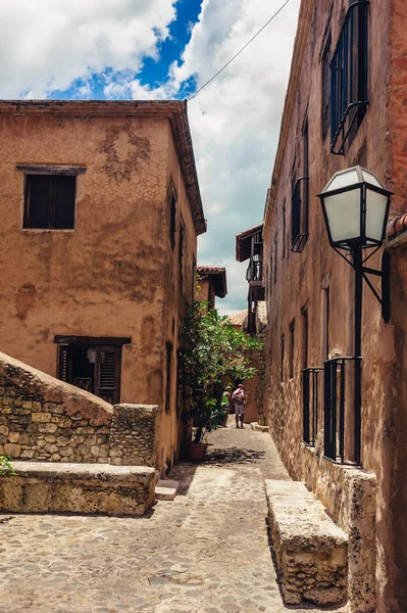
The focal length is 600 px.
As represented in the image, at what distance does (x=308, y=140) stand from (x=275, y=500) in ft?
17.2

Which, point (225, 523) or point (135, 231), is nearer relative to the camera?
point (225, 523)

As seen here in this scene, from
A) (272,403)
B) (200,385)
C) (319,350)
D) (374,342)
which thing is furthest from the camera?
(272,403)

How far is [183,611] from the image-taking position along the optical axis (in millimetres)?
4727

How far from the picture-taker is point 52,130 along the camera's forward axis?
10.8 meters

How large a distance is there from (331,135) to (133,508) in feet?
17.2

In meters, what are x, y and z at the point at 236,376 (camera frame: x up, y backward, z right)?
(-1.69, -14.55, 0.79)

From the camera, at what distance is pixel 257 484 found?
1051 cm

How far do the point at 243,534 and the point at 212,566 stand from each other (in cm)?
131

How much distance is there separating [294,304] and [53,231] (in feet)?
14.6

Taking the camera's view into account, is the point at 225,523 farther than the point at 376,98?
Yes

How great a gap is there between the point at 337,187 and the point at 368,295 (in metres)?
0.85

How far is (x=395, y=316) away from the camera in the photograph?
408 cm

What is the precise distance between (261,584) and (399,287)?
3.00m

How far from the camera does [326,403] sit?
16.9 ft

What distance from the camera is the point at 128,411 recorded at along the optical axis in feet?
27.7

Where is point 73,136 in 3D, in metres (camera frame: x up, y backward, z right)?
(3.02, -10.71, -2.30)

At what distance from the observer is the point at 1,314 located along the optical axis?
10.6 metres

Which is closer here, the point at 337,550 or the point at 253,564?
the point at 337,550

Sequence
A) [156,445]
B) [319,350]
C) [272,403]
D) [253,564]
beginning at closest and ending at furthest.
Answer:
[253,564], [319,350], [156,445], [272,403]

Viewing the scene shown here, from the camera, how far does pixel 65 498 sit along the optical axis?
7.89m

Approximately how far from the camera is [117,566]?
19.0 feet

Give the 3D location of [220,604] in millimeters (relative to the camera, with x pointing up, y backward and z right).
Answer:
(-2414, -4887, 141)
